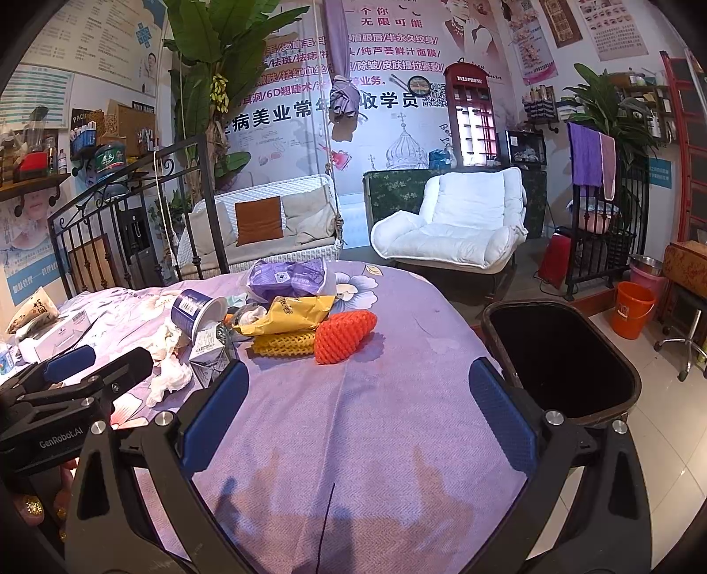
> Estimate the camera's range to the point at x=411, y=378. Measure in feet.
0.8 ft
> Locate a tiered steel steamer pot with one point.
Not found
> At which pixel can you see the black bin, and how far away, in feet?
x=556, y=358, 1.4 ft
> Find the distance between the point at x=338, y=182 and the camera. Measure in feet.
8.3 ft
